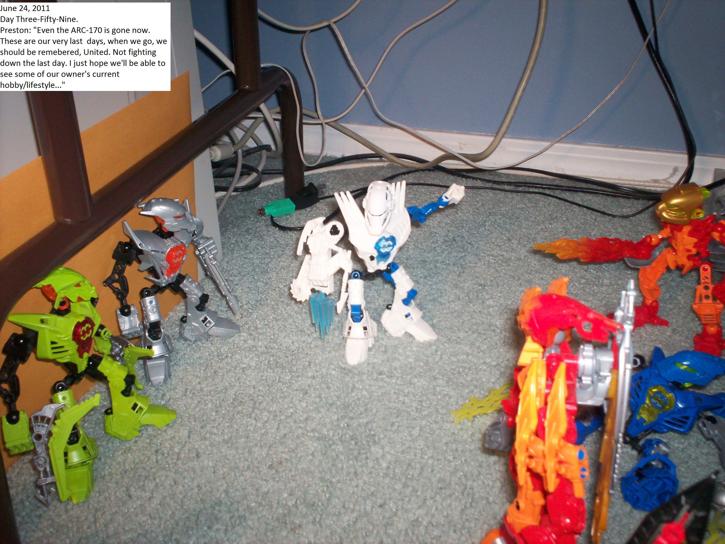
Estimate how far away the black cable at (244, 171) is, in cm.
99.0
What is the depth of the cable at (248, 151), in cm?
99.5
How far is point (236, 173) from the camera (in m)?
0.92
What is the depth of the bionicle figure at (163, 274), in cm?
64.4
